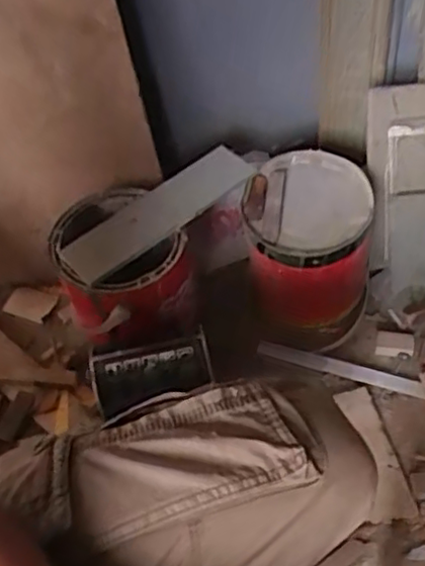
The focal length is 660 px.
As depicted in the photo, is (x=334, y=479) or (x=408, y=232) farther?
(x=408, y=232)

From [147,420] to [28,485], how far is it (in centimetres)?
8.8

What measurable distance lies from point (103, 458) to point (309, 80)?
0.59m

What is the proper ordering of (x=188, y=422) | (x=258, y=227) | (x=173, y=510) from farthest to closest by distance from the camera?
(x=258, y=227)
(x=188, y=422)
(x=173, y=510)

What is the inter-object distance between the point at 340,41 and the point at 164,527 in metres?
0.62

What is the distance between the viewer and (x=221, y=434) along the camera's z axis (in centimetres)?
44.5

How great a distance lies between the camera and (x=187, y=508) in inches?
16.26

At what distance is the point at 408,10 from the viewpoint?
805 millimetres

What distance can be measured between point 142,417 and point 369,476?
17.0 centimetres

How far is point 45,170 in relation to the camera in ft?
2.73

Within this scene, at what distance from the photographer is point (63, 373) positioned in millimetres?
832

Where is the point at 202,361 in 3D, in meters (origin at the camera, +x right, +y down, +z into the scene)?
(-0.010, 0.088, 0.727)

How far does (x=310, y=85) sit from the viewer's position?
867mm

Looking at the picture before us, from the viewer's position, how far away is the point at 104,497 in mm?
422

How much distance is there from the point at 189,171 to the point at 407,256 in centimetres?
29.0

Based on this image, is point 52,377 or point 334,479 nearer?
point 334,479

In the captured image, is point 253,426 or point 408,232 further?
point 408,232

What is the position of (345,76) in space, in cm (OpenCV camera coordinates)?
(16.4, -24.4, 83.4)

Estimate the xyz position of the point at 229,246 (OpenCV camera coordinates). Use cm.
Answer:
(2.7, -4.8, 96.1)

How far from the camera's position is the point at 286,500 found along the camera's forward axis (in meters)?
0.42

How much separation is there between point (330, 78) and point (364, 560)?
1.895 ft

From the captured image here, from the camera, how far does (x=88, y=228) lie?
2.756 ft

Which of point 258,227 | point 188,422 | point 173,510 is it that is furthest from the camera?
point 258,227
